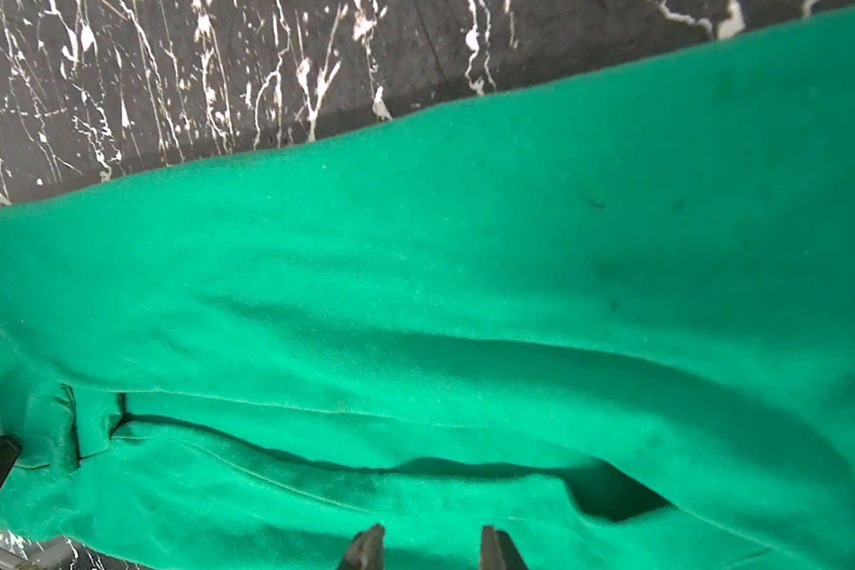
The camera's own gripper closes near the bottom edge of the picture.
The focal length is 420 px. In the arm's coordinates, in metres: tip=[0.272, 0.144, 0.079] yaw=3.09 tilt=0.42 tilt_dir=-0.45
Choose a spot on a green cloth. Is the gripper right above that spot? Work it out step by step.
Green cloth: at (645, 312)
Spot straight below the gripper: (500, 415)
Offset right in the image ≈ 0.041 m
Offset up in the image ≈ 0.039 m
Image right, in the arm's axes = (cos(yaw), sin(yaw)) = (cos(3.09), sin(3.09)) = (-0.999, 0.052)
Image up, in the arm's axes = (-sin(yaw), cos(yaw)) = (-0.052, -0.999)
Move = offset right · image right + offset up · image up = 0.041 · (-0.999, 0.052) + 0.039 · (-0.052, -0.999) = (-0.043, -0.037) m
Target = tip + move = (0.272, 0.144) + (-0.043, -0.037) = (0.229, 0.107) m
Distance to move = √((-0.043)² + (-0.037)²) = 0.057 m
Lined up (within 0.02 m)? 0.057 ≥ 0.02, so no
